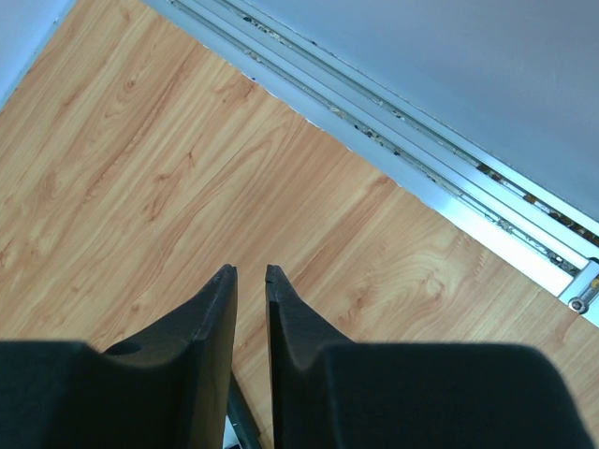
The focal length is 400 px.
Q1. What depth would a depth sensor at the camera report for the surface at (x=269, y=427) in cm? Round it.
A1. 36 cm

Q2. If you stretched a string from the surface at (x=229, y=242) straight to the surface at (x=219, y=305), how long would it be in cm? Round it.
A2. 29 cm

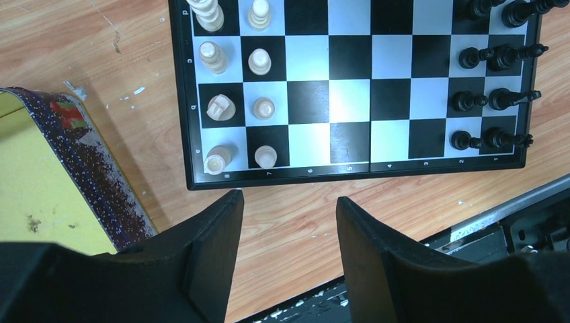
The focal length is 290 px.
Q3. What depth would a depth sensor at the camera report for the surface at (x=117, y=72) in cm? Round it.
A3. 21 cm

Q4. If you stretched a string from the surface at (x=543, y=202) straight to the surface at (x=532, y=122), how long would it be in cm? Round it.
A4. 8 cm

